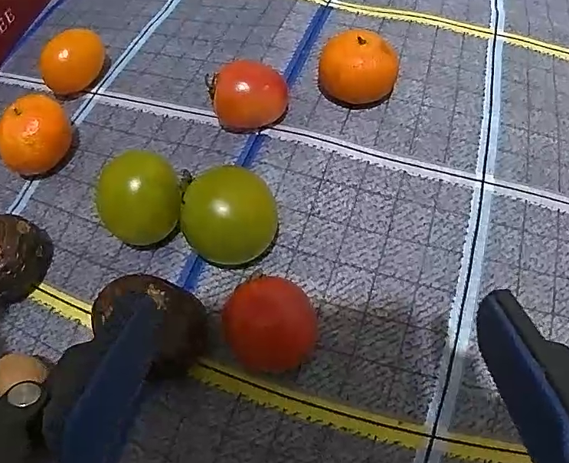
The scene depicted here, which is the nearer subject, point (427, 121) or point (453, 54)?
point (427, 121)

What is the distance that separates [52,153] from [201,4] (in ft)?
0.471

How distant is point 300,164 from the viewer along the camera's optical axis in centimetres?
20.4

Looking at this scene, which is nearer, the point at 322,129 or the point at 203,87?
the point at 322,129

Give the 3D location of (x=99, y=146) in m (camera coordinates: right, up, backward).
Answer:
(-0.093, 0.040, -0.222)

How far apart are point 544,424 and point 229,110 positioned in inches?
6.85

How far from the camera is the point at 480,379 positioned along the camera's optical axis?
5.98 inches

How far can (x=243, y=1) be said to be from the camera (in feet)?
0.892

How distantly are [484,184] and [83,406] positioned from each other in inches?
6.94

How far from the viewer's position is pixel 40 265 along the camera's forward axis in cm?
18.3

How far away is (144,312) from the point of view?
10.1 cm

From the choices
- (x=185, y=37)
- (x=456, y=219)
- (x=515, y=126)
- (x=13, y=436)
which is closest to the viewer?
(x=13, y=436)

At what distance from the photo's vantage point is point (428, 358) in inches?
6.23

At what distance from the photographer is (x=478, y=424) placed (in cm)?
14.4

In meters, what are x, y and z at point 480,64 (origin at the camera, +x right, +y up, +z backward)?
(0.106, 0.089, -0.228)

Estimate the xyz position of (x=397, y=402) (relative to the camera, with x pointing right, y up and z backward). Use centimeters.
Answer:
(3.8, -6.0, -15.2)

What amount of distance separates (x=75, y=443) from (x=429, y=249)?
0.147 m

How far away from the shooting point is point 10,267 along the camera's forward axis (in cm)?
16.9

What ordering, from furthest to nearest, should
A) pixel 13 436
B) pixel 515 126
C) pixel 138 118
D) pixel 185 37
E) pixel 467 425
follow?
pixel 185 37
pixel 138 118
pixel 515 126
pixel 467 425
pixel 13 436

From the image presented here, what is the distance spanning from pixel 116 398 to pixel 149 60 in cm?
21.7

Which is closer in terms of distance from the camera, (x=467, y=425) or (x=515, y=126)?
(x=467, y=425)

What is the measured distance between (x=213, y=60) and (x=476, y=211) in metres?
0.160

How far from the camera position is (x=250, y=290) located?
152 millimetres
